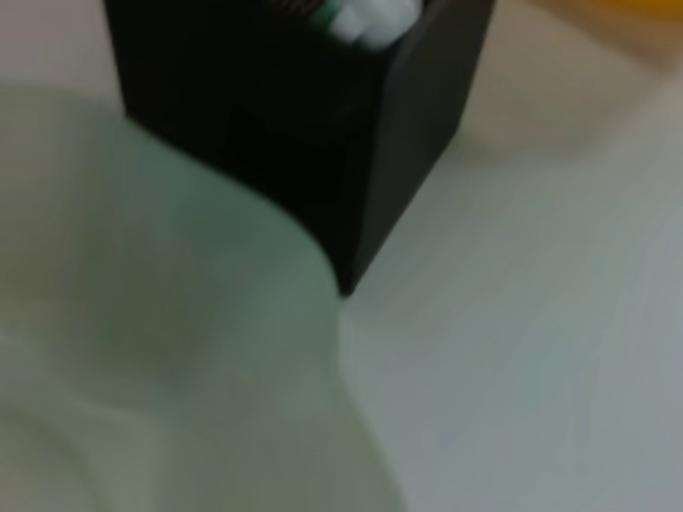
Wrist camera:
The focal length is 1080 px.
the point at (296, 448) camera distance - 241 millimeters.
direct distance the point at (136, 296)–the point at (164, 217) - 23 millimeters.
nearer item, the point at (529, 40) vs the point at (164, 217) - The point at (164, 217).
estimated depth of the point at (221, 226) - 255 millimeters.
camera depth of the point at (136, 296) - 271 millimeters.
